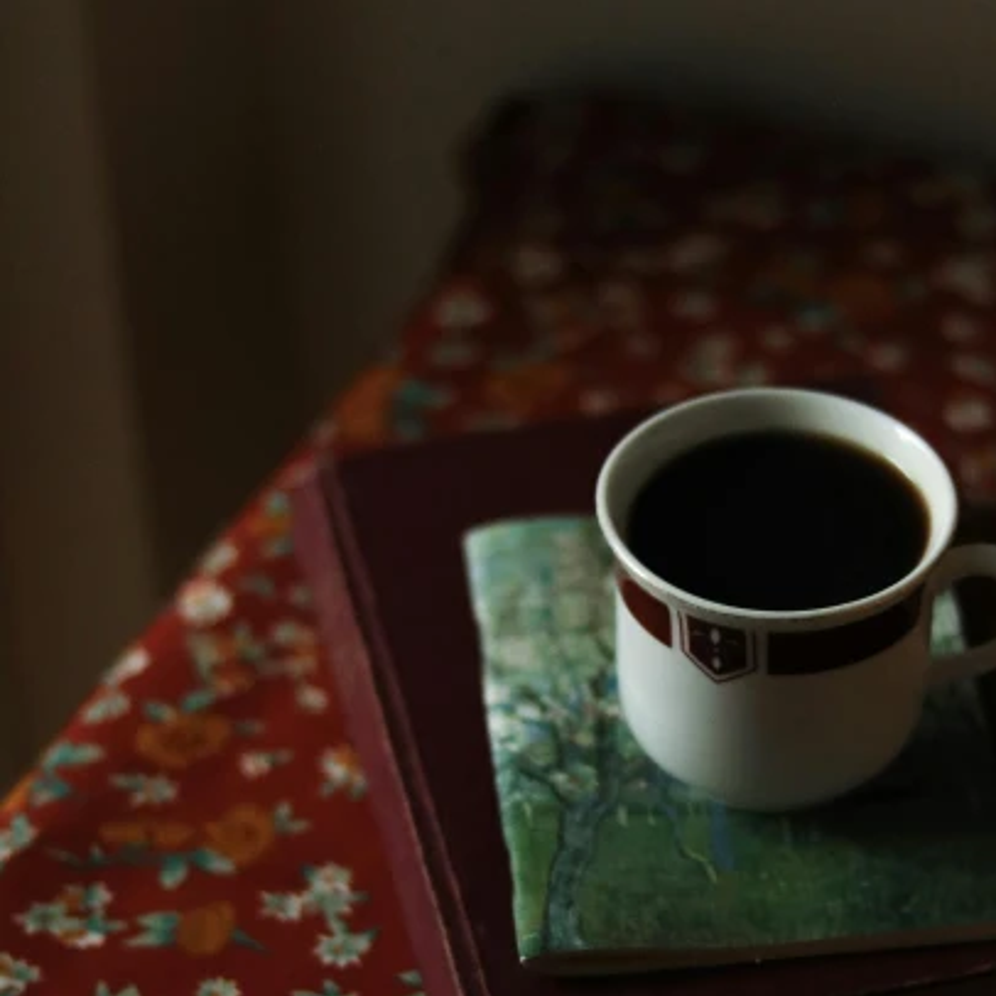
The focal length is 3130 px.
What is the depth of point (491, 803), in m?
0.73
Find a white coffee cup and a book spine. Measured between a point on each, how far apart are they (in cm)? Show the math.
White coffee cup: at (788, 661), depth ≈ 67.5 cm
Book spine: at (391, 791), depth ≈ 74.3 cm
Difference across the image ≈ 9.6 cm
Depth difference = 74.3 - 67.5 = 6.8 cm
Total distance = √(difference across the image² + depth difference²) = √(9.6² + 6.8²) = 11.8 cm
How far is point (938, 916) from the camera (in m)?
0.69
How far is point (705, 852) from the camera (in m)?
0.70
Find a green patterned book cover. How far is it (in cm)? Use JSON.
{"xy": [685, 842], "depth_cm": 70.4}
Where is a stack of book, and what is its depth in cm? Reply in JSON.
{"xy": [648, 869], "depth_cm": 69.7}
